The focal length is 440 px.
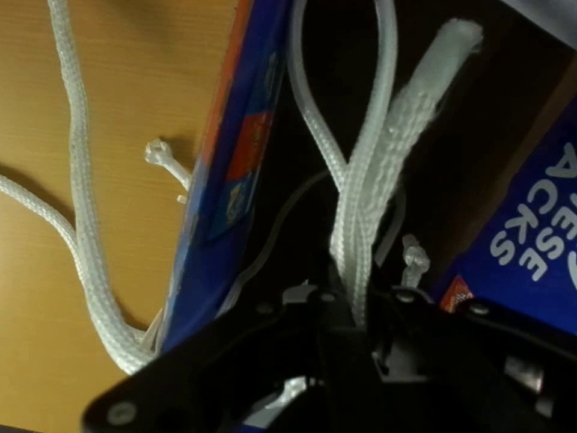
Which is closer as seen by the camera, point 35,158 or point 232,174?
point 232,174

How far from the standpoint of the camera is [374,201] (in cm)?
15.4

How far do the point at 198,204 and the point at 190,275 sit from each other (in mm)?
37

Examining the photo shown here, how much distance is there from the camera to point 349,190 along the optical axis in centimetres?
15.4

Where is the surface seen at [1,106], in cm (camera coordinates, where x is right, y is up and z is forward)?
(-25.5, 9.8, 37.8)

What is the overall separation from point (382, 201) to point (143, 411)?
0.340ft

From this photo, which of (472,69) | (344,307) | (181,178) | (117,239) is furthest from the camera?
(117,239)

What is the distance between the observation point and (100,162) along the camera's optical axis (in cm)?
40.2

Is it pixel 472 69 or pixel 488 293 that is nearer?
pixel 488 293

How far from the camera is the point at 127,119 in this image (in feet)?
1.246

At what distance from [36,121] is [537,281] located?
399 millimetres

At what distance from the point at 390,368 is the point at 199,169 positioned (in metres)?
0.088

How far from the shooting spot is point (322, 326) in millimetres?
110

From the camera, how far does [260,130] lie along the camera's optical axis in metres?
0.182

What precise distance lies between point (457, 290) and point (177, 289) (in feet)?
0.535

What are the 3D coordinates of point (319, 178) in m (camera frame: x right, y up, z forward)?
(0.027, 0.033, 0.392)

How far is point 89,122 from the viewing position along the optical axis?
1.253 ft

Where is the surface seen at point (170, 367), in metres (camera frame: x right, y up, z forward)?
(-0.026, -0.033, 0.095)

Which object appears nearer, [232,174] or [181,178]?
[232,174]

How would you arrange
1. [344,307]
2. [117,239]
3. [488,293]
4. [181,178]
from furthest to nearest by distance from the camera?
[117,239], [181,178], [488,293], [344,307]

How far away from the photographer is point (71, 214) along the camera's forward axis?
1.410 feet

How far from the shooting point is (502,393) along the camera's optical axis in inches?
3.32

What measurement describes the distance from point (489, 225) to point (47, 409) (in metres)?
0.619
